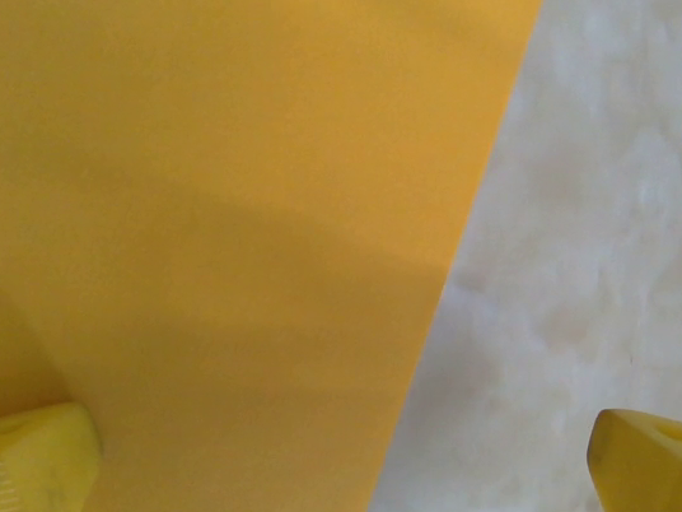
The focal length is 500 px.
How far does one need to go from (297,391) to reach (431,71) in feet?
0.253

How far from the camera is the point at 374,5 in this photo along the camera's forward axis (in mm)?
102

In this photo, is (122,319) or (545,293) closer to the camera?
(122,319)

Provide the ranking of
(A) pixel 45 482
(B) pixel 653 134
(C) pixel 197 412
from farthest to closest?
(B) pixel 653 134 → (C) pixel 197 412 → (A) pixel 45 482

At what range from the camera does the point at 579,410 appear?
164 millimetres

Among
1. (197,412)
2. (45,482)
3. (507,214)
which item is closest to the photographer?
(45,482)

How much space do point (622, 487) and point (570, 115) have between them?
0.093 m

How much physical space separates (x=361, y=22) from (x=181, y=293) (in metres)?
0.065

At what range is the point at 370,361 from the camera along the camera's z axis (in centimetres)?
11.9

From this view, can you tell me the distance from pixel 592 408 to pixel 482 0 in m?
0.132

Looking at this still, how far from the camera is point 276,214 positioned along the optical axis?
0.331 feet

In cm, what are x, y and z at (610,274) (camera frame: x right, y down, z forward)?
(8.5, 0.6, 15.7)

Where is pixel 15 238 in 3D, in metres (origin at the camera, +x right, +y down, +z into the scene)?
(-0.054, -0.003, 0.082)

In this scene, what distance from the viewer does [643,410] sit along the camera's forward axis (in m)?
0.181

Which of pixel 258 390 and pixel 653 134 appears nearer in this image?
pixel 258 390

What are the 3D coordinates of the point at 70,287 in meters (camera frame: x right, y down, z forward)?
(-0.047, 0.005, 0.087)

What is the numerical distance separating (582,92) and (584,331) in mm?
72

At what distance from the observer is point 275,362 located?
10.7 centimetres

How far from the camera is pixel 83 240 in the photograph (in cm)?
8.6

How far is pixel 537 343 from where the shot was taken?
14.8 centimetres

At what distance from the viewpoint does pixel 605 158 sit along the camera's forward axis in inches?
5.72

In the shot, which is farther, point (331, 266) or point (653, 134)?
point (653, 134)

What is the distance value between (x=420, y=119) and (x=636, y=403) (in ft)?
0.452
